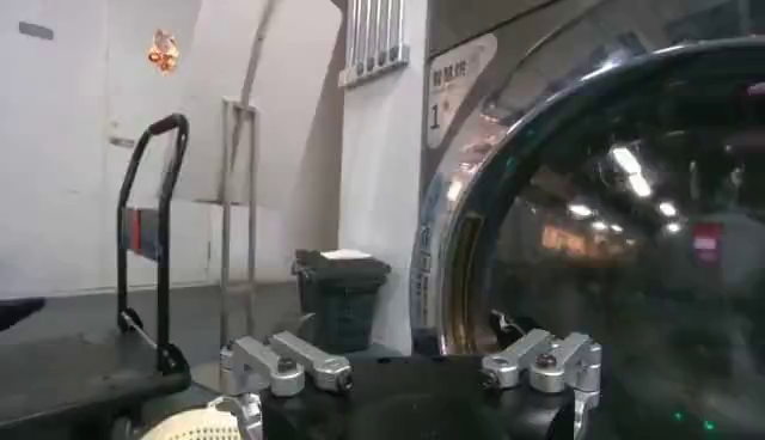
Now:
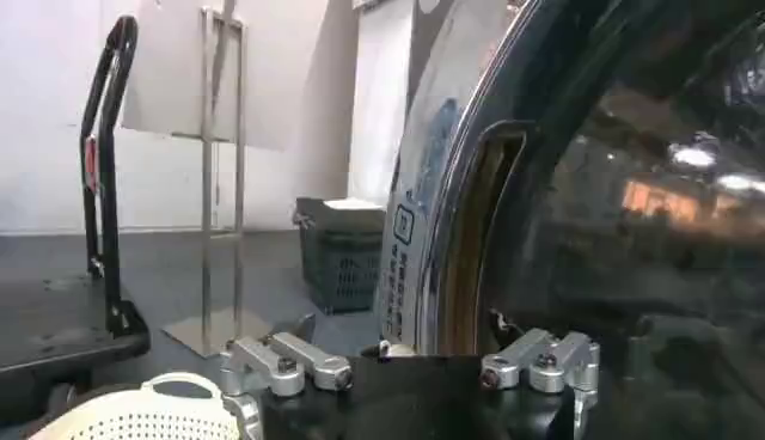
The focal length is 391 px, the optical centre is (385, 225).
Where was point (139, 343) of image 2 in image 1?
[183, 380]
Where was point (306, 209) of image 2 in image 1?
[306, 260]
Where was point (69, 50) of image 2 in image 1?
[76, 125]
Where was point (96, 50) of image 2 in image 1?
[100, 124]
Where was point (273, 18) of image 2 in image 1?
[279, 103]
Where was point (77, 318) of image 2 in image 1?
[123, 363]
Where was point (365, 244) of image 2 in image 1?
[359, 289]
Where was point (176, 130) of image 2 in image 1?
[199, 197]
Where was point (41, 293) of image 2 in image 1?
[81, 345]
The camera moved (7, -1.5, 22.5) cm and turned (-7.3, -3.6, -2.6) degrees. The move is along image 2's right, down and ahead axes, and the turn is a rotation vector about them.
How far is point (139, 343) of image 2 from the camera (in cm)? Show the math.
Match in image 1: (183, 380)
Lens distortion: small
Without the rotation = (183, 380) rotated by (7.3, 3.6, 2.6) degrees = (215, 313)
Shift in x = 215 - 139 = 76 px
Pixels from centre = 215 - 385 = -170 px
Depth = (focal length * move right - pixels from centre * move ahead) / shift = (391 * 7 - (-170) * 22.5) / 76 = (2737 - (-3825)) / 76 = 6562 / 76 = 86.3 cm
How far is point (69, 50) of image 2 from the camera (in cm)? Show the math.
Match in image 1: (76, 125)
Lens distortion: small
Without the rotation = (76, 125) rotated by (7.3, 3.6, 2.6) degrees = (108, 62)
Shift in x = 108 - 69 = 39 px
Pixels from centre = 108 - 385 = -277 px
Depth = (focal length * move right - pixels from centre * move ahead) / shift = (391 * 7 - (-277) * 22.5) / 39 = (2737 - (-6232.5)) / 39 = 8969.5 / 39 = 230.0 cm
